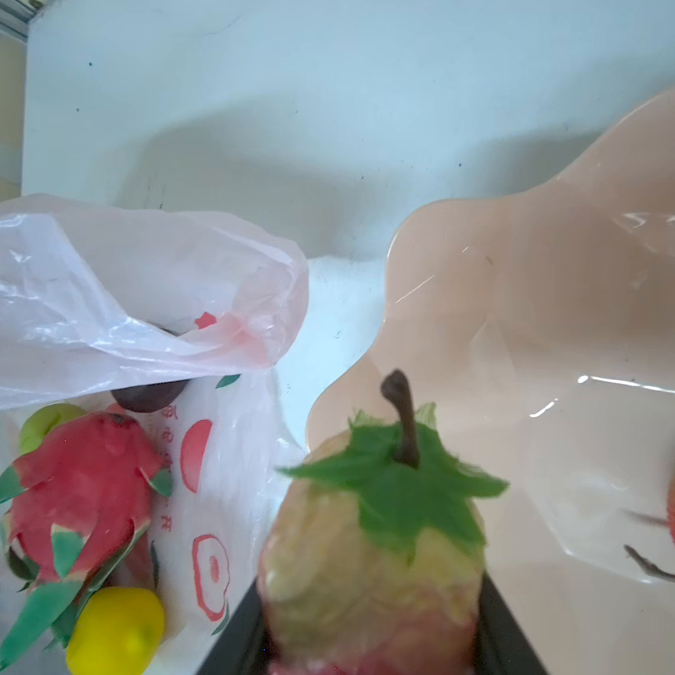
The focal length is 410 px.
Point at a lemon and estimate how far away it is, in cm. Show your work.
Pixel: (114, 634)
Endpoints: (78, 619), (155, 652)
Size in the image = √((155 − 78)² + (652 − 619)²) = 84 px
Physical size ≈ 6.3 cm
Distance = focal length × physical size ÷ size in the image = 410 × 6.3 ÷ 84 = 30.8 cm
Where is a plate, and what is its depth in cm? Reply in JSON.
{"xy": [657, 276], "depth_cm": 16.6}
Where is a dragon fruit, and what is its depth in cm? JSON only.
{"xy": [85, 491], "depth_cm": 29.6}
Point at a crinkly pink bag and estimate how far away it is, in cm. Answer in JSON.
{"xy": [27, 308], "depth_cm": 16.8}
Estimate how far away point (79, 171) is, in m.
0.44
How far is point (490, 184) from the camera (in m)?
0.22
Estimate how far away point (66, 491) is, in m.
0.29
